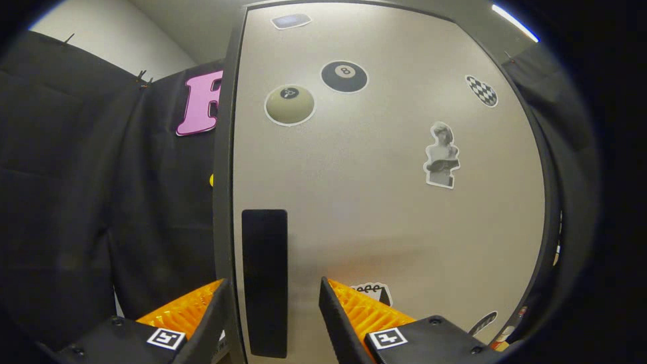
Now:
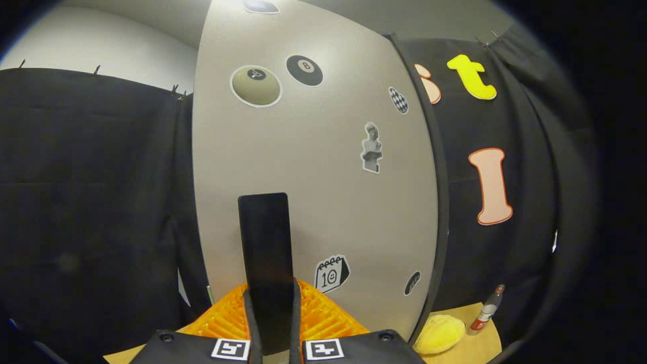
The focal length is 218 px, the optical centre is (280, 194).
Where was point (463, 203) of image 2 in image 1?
hidden
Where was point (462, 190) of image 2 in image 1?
hidden
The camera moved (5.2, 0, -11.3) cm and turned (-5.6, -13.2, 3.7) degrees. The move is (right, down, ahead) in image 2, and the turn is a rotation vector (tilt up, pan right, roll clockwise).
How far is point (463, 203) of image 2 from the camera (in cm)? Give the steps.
Same point in image 1: hidden, so can't triangulate
Estimated depth ≈ 51.5 cm
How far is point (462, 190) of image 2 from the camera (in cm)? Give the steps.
Same point in image 1: hidden, so can't triangulate
Estimated depth ≈ 51.6 cm
